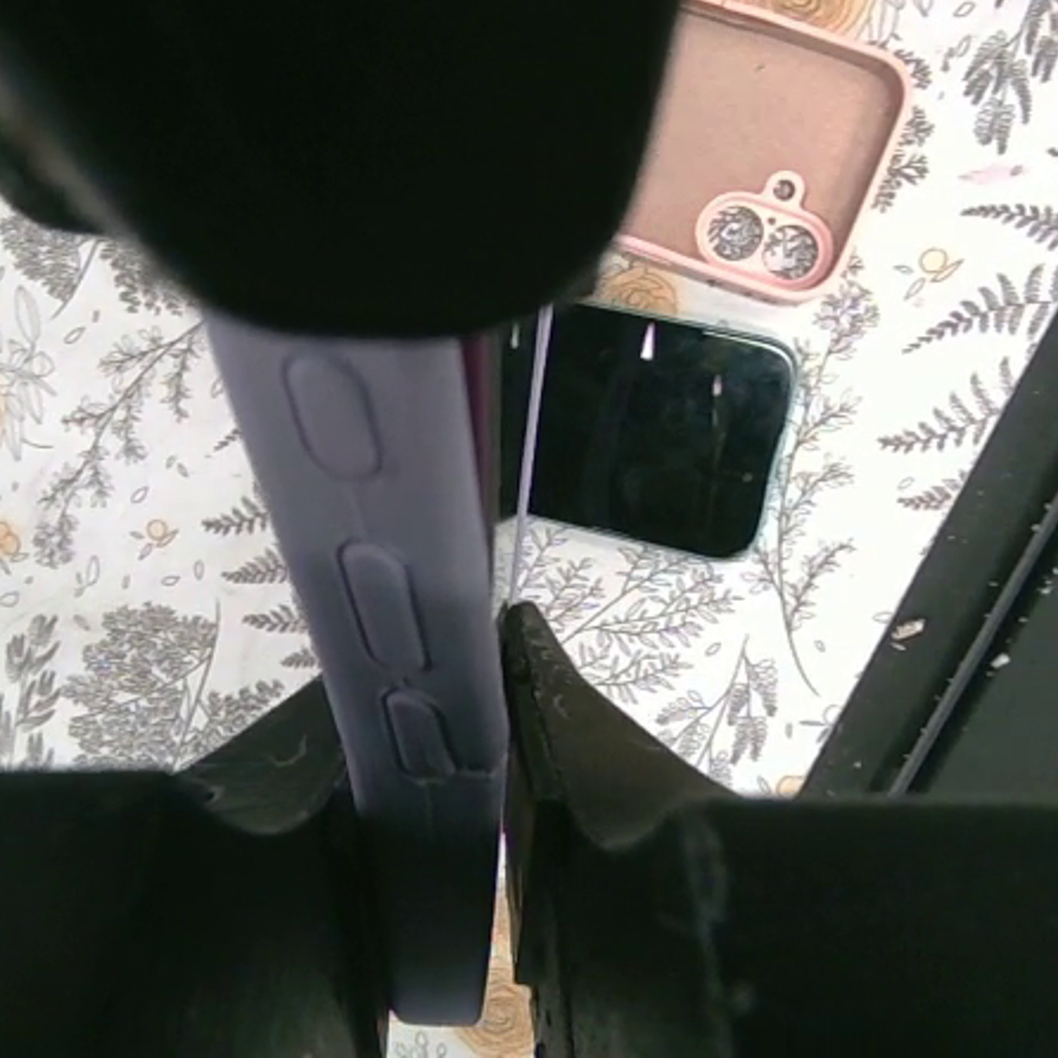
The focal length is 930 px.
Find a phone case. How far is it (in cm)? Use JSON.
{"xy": [779, 119], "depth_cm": 27.7}
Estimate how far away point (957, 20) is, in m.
0.268
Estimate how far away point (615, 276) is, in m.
0.296
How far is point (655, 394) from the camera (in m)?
0.291
